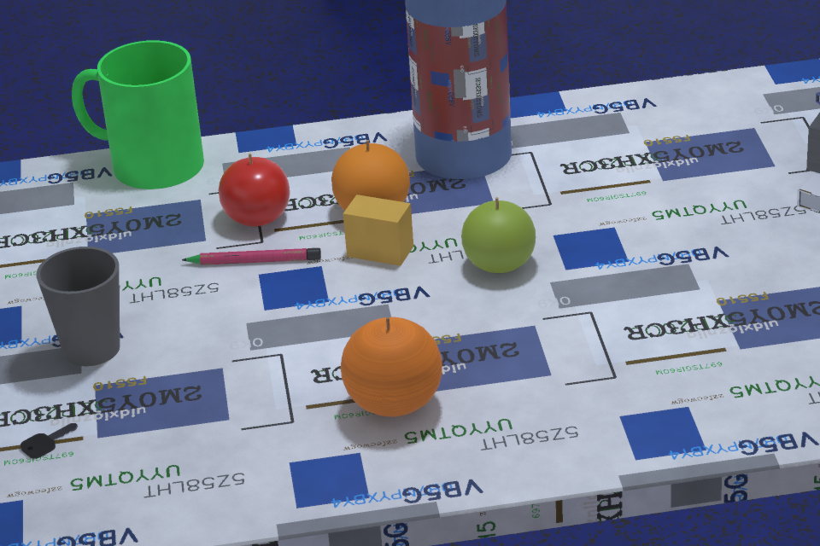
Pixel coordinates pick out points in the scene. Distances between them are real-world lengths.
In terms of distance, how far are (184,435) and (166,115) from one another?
37.2 cm

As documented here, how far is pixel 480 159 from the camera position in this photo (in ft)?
6.49

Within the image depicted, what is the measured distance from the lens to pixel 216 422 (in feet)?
5.64

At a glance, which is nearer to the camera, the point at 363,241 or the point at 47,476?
the point at 47,476

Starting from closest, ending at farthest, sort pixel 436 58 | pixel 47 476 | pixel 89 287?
pixel 47 476 → pixel 89 287 → pixel 436 58

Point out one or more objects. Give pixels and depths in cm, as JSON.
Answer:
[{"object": "key", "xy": [44, 442], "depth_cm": 170.7}, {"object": "cup", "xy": [83, 302], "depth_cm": 174.3}]

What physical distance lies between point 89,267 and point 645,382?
1.503ft

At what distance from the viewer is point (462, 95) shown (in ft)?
6.36

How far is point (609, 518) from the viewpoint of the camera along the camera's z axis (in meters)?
1.64

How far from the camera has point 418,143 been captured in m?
2.00

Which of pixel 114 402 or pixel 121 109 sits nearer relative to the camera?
pixel 114 402

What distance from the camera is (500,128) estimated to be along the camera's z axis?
197.5cm

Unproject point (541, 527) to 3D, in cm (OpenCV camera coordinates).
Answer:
(9.7, 18.9, 163.6)

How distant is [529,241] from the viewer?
1838mm

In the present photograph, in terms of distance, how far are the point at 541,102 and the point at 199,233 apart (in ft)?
1.20

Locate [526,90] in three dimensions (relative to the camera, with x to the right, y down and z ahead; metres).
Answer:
(0.187, -0.294, 3.552)

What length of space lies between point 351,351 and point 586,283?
25.4 cm

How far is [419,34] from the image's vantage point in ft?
6.29
